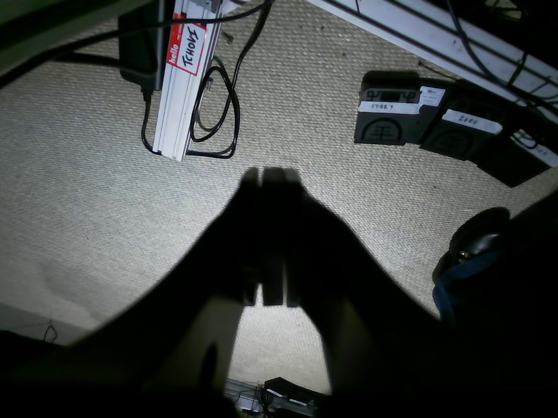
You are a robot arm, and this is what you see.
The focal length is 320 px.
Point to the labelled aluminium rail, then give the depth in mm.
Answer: [179, 75], 518 millimeters
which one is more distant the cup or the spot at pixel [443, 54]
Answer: no cup in view
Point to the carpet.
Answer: [81, 175]
